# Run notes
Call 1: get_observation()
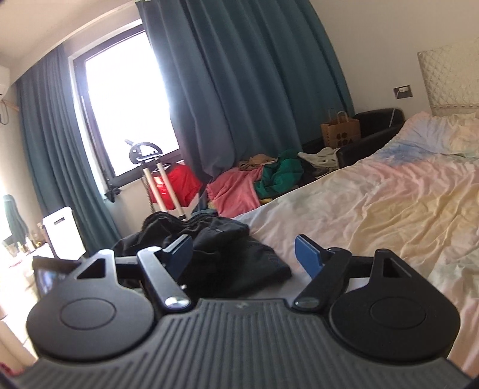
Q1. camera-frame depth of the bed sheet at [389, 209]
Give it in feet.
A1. Approximately 1.6 feet.

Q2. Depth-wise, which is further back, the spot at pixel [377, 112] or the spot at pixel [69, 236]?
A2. The spot at pixel [377, 112].

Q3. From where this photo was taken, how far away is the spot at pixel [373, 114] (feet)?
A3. Approximately 4.9 feet.

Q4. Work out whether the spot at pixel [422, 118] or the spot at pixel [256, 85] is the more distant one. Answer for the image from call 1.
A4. The spot at pixel [256, 85].

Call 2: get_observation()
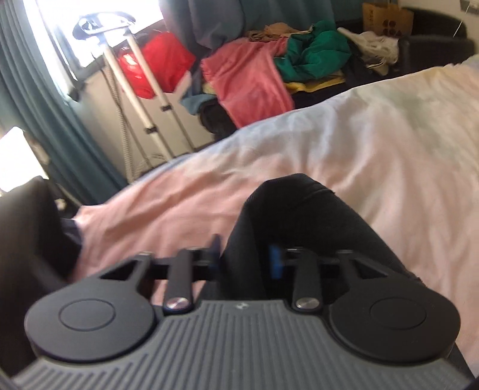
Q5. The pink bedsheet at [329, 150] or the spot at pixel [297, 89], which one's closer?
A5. The pink bedsheet at [329, 150].

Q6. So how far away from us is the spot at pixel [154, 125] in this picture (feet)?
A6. Approximately 2.7 feet.

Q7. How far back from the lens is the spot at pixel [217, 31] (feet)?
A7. Approximately 3.1 feet.

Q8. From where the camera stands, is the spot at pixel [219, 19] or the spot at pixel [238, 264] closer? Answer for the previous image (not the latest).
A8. The spot at pixel [238, 264].

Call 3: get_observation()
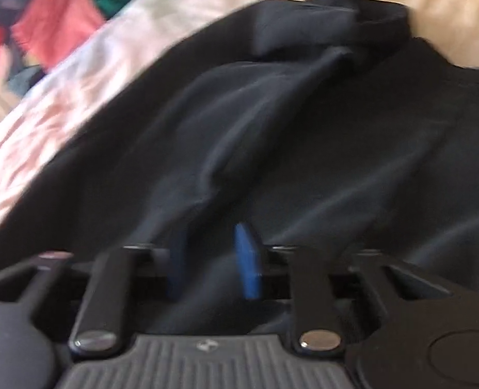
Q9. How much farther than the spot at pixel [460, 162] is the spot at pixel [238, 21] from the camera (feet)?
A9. Approximately 0.5 feet.

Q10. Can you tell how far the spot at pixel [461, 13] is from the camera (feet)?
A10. Approximately 1.0 feet.

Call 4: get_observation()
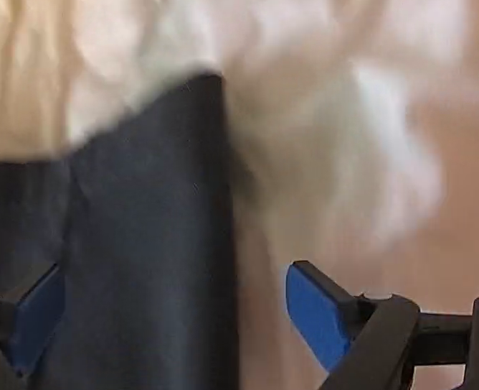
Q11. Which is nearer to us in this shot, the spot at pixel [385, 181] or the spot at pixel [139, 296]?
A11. The spot at pixel [385, 181].

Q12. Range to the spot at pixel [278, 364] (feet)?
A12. Approximately 0.5 feet.

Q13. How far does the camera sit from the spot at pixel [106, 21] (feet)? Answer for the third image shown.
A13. Approximately 3.5 feet.

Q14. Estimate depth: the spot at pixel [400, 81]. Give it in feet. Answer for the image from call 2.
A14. Approximately 1.0 feet.

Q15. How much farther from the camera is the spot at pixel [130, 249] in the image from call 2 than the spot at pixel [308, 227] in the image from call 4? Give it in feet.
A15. 0.2 feet.

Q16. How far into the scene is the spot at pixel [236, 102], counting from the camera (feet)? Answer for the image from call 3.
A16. Approximately 1.1 feet.

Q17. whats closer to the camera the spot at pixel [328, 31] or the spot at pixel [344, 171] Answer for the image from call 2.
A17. The spot at pixel [344, 171].

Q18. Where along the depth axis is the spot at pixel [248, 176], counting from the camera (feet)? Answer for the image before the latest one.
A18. Approximately 1.0 feet.

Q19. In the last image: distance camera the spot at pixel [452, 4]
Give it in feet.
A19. Approximately 0.5 feet.

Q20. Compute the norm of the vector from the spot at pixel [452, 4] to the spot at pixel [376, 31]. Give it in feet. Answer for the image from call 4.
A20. Approximately 0.1 feet.

